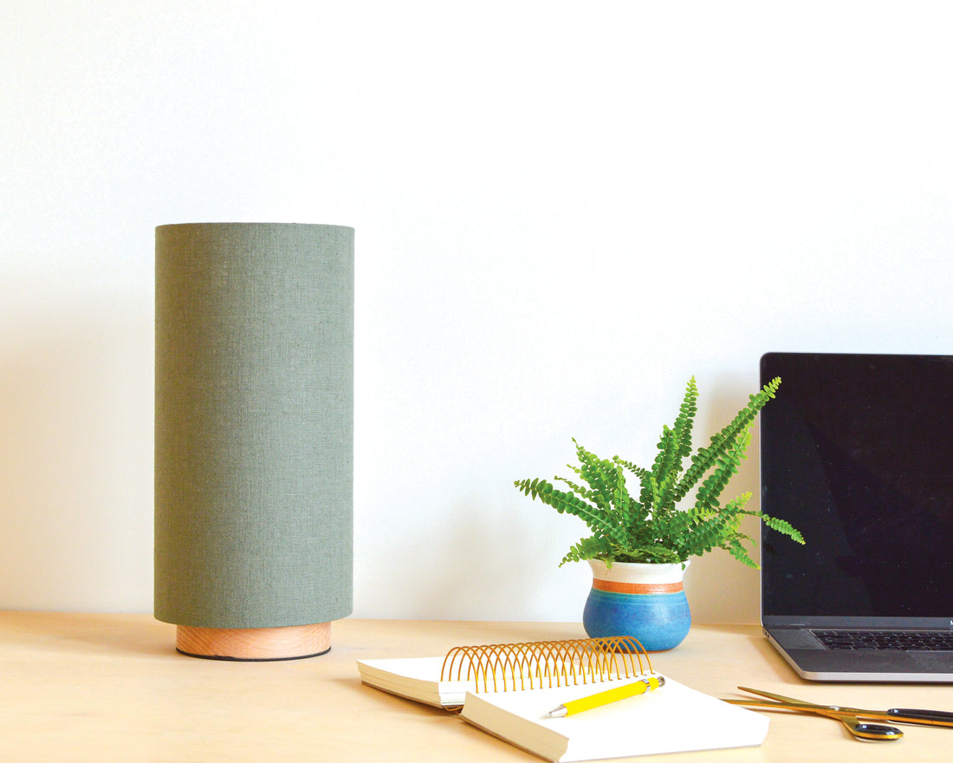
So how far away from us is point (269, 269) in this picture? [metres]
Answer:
1.20 m
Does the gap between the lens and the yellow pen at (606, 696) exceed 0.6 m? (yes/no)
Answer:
Yes
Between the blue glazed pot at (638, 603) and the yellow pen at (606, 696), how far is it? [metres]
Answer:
0.20 m
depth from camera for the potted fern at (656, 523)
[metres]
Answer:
1.26 m
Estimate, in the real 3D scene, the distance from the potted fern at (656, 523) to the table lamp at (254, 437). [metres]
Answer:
0.34 m
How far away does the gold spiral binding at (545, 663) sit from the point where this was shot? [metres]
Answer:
1.10 m
